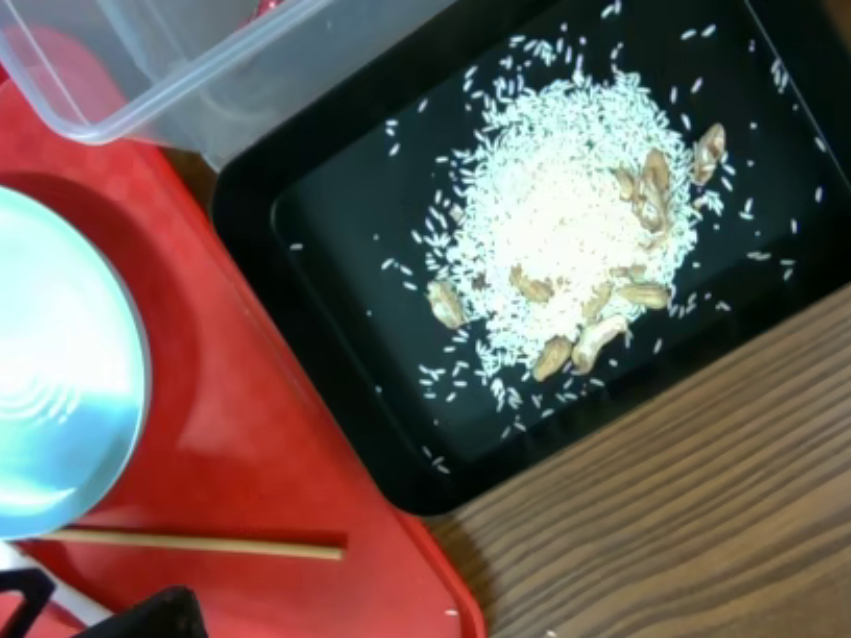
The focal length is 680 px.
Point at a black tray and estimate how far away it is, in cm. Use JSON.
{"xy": [318, 194], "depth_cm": 33.6}
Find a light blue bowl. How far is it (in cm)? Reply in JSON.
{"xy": [7, 353], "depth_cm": 35.6}
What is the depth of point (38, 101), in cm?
23.6
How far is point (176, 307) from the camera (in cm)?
35.0
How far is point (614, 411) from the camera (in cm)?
32.2
